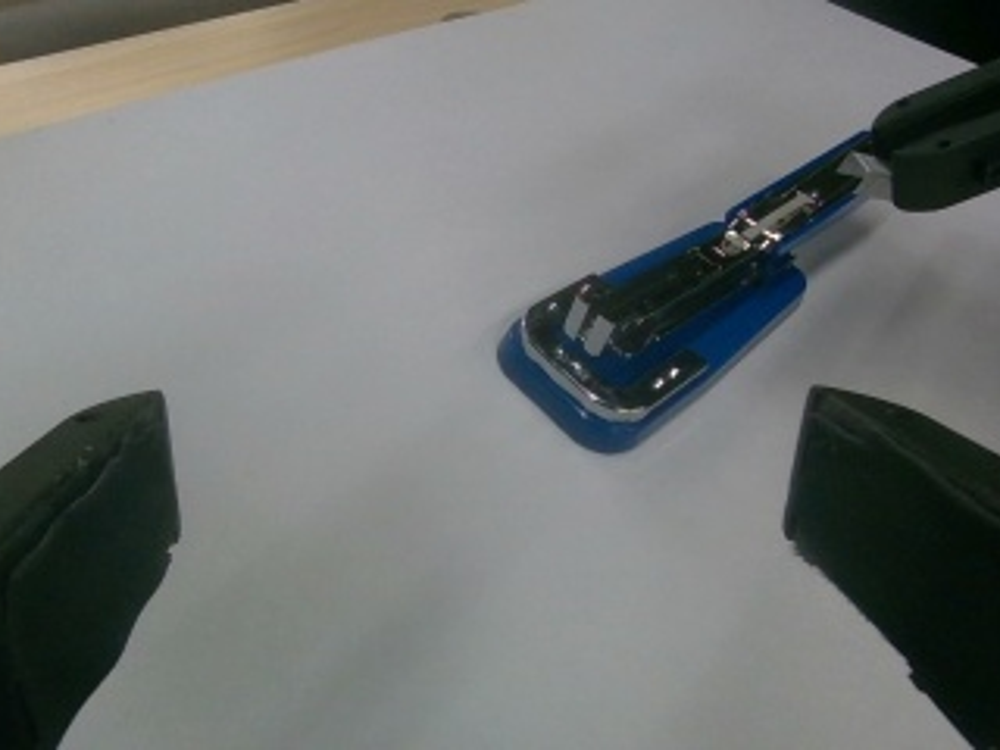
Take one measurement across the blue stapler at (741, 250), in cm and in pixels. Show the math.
True span ≈ 13.2 cm
Endpoints: (542, 408), (861, 156)
Span in the image = √((861 − 542)² + (408 − 156)²) = 407 px
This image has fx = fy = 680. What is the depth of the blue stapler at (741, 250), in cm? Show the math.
Distance from the camera = focal length × true span / span in the image = 680 × 13.2 / 407 = 22.1 cm
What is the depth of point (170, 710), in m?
0.157
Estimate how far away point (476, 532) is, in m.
0.195
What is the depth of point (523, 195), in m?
0.303
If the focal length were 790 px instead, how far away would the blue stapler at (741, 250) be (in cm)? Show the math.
Distance from the camera = focal length × true span / span in the image = 790 × 13.2 / 407 = 25.6 cm
